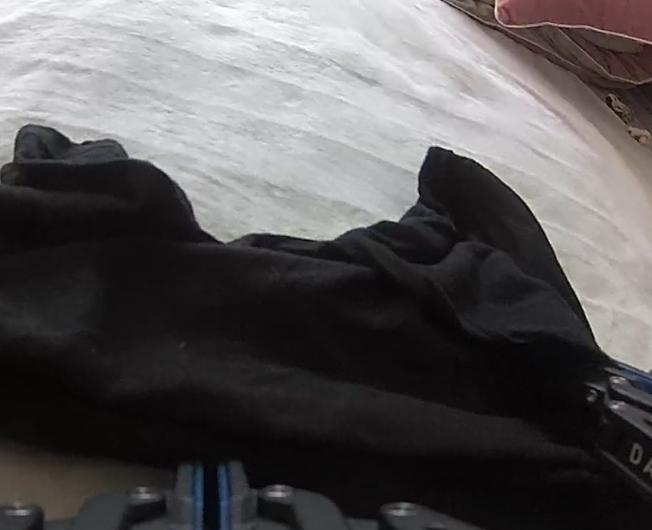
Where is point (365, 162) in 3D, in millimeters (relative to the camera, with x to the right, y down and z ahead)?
(24, -59, 332)

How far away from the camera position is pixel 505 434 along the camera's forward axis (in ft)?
0.586

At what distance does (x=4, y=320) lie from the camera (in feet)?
0.426

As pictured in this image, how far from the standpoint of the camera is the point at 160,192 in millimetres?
184

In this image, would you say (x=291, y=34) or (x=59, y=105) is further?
(x=291, y=34)

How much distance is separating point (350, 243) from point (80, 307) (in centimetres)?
10.9

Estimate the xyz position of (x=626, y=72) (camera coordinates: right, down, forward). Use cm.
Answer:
(55.9, -35.5, 90.0)

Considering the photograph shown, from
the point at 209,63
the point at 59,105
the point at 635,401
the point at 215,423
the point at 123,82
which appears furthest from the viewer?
the point at 209,63

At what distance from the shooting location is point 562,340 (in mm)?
199

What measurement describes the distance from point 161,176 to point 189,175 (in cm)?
6.5

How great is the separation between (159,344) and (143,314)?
11mm

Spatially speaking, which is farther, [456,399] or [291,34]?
[291,34]

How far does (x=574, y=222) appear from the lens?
428 millimetres

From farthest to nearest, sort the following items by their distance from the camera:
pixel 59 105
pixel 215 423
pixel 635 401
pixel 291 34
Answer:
pixel 291 34 > pixel 59 105 > pixel 635 401 > pixel 215 423

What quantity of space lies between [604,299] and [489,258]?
0.181m

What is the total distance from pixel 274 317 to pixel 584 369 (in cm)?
11.7

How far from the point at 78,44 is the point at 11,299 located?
211 mm

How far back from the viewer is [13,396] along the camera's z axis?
0.131 metres

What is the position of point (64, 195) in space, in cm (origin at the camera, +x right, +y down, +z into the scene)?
(-8.4, -2.4, 17.2)

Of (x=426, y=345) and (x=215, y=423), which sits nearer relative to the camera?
(x=215, y=423)

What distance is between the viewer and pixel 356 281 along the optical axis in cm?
20.7

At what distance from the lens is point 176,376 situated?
0.494 ft

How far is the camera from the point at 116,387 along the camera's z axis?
14.0cm
